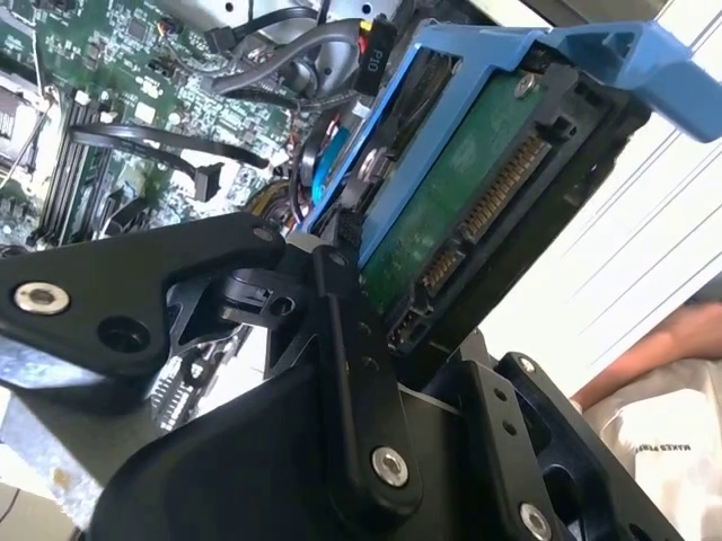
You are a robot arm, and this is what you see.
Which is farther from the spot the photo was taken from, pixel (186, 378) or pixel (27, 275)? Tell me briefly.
Looking at pixel (186, 378) and pixel (27, 275), the one further back is pixel (186, 378).
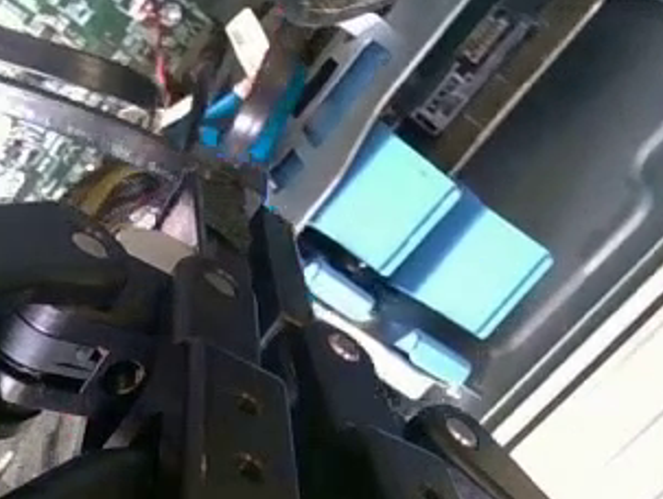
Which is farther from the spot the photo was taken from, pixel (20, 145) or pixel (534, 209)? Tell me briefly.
Looking at pixel (20, 145) and pixel (534, 209), the one further back is pixel (20, 145).
